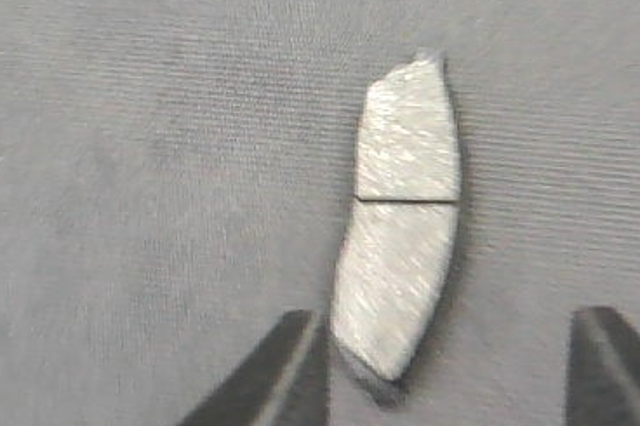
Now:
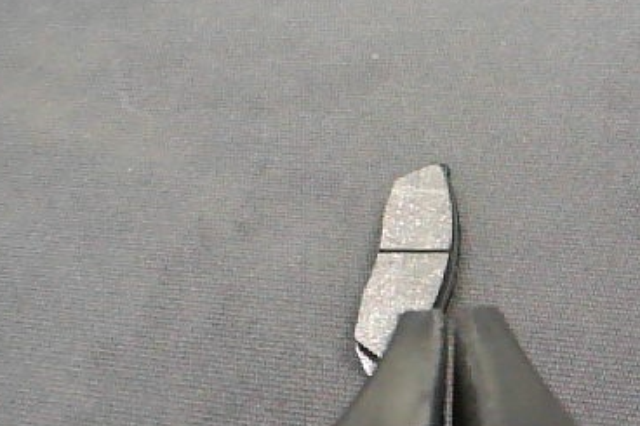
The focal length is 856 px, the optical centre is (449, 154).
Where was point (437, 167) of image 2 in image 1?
[430, 64]
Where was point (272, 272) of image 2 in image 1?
[207, 218]
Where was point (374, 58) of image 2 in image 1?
out of view
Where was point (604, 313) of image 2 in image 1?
out of view
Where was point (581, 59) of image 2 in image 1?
out of view
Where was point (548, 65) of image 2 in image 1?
out of view
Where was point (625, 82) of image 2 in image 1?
out of view
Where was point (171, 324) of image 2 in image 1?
[77, 298]
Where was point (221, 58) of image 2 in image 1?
out of view
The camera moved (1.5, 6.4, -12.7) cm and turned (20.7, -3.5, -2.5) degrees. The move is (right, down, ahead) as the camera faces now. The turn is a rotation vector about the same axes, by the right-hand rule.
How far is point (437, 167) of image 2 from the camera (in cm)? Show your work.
Same point in image 1: (430, 64)
Lens distortion: small
Corrected for the turn = (430, 64) rotated by (-20.7, 3.5, 2.5) degrees = (480, 379)
Disparity in y = 379 - 167 = 212 px
Pixels from centre = 379 - 154 = 225 px
Depth = (focal length × move down - pixels from centre × move ahead) / disparity = (856 × 6.4 - 225 × (-12.7)) / 212 = (5478.4 - (-2857.5)) / 212 = 8335.9 / 212 = 39.3 cm
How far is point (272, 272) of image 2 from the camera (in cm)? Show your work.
Same point in image 1: (207, 218)
Lens distortion: small
Corrected for the turn = (207, 218) rotated by (-20.7, 3.5, 2.5) degrees = (233, 538)
Disparity in y = 538 - 272 = 266 px
Pixels from centre = 538 - 154 = 384 px
Depth = (focal length × move down - pixels from centre × move ahead) / disparity = (856 × 6.4 - 384 × (-12.7)) / 266 = (5478.4 - (-4876.8)) / 266 = 10355.2 / 266 = 38.9 cm
